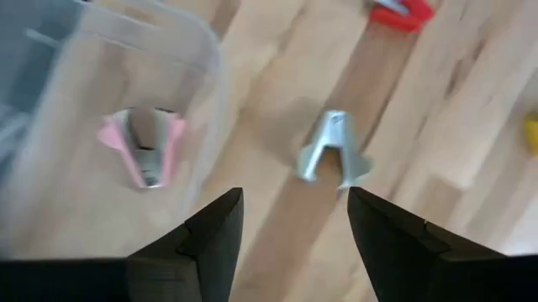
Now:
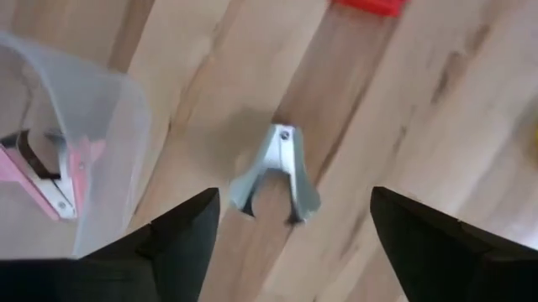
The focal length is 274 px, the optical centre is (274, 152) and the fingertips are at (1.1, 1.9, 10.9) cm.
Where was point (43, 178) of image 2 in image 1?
[138, 149]
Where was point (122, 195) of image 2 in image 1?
[194, 168]
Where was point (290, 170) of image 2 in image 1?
[340, 146]
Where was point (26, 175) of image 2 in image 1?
[128, 145]
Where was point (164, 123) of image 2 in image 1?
[235, 108]
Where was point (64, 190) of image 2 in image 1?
[152, 160]
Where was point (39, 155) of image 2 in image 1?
[137, 129]
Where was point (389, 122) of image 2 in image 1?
[413, 111]
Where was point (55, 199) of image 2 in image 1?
[144, 168]
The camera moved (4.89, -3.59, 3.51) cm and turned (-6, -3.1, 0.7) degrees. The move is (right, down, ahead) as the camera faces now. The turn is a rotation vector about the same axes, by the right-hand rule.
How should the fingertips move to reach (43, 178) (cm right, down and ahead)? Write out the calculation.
Same point in image 1: (138, 149)
Lens distortion: small
Corrected for the turn = (138, 149) rotated by (6, 3.1, -0.7) degrees = (155, 122)
Parallax in x = 155 - 43 = 112 px
Pixels from centre = 155 - 274 = -119 px
Depth = (focal length * move right - pixels from centre * move ahead) / parallax = (274 * 4.89 - (-119) * 3.51) / 112 = (1339.86 - (-417.69)) / 112 = 1757.55 / 112 = 15.7 cm
Right of the camera ~ -13.5 cm
Down from the camera ~ 1.5 cm
Offset = (right, down, depth) - fingertips = (-13.5, 1.5, 15.7) - (1.1, 1.9, 10.9) = (-14.6, -0.4, 4.8) cm
Would closing now pinch that exact spot? no
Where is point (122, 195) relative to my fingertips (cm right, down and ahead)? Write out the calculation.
Same point in image 1: (194, 168)
Lens distortion: small
Corrected for the turn = (194, 168) rotated by (6, 3.1, -0.7) degrees = (210, 140)
Parallax in x = 210 - 122 = 88 px
Pixels from centre = 210 - 274 = -64 px
Depth = (focal length * move right - pixels from centre * move ahead) / parallax = (274 * 4.89 - (-64) * 3.51) / 88 = (1339.86 - (-224.64)) / 88 = 1564.5 / 88 = 17.8 cm
Right of the camera ~ -10.1 cm
Down from the camera ~ 2.8 cm
Offset = (right, down, depth) - fingertips = (-10.1, 2.8, 17.8) - (1.1, 1.9, 10.9) = (-11.2, 0.9, 6.9) cm
Would closing now pinch that exact spot? no
